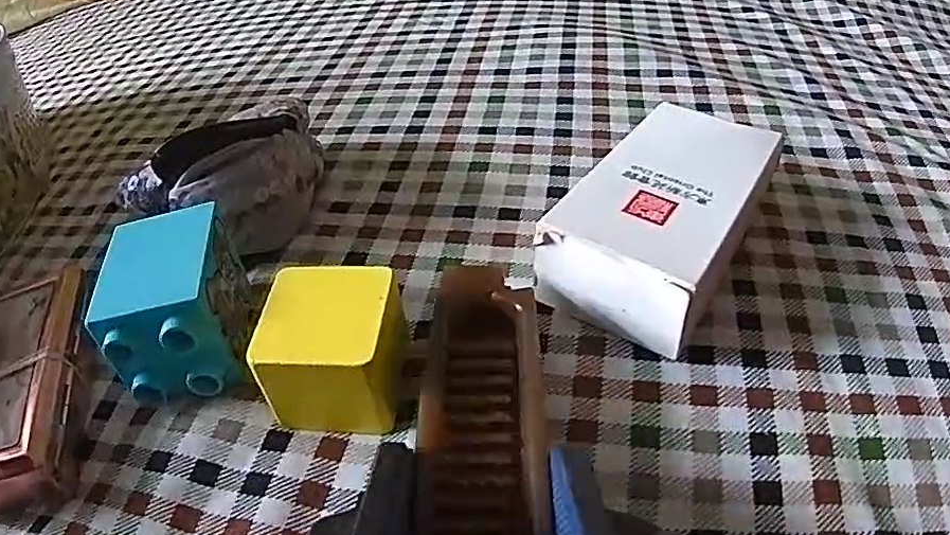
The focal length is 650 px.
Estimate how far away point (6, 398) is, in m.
0.134
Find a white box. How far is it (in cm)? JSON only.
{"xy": [635, 250], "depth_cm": 14.0}
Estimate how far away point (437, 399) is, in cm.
12.6
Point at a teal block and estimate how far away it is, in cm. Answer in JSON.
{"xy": [171, 307], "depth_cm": 13.4}
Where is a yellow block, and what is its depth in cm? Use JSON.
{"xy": [329, 341], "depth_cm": 13.0}
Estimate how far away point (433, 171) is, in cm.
21.3
